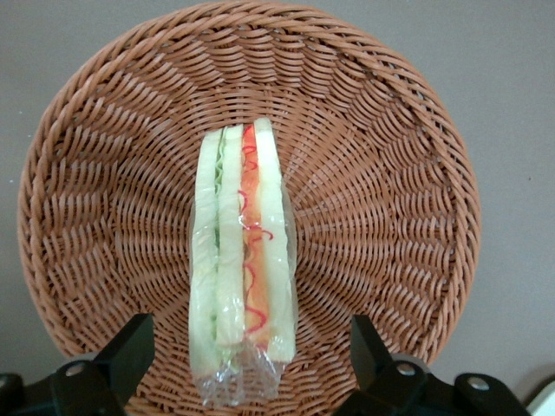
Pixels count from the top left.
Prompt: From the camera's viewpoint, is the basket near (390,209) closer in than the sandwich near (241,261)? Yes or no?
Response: No

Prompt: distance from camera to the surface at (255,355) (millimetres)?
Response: 147 millimetres

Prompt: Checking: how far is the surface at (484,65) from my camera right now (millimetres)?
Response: 247 millimetres

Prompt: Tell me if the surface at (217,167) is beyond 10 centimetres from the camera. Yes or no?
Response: Yes

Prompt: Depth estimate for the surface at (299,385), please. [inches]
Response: 10.2 inches

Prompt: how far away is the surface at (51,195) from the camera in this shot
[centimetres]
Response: 21.3 centimetres

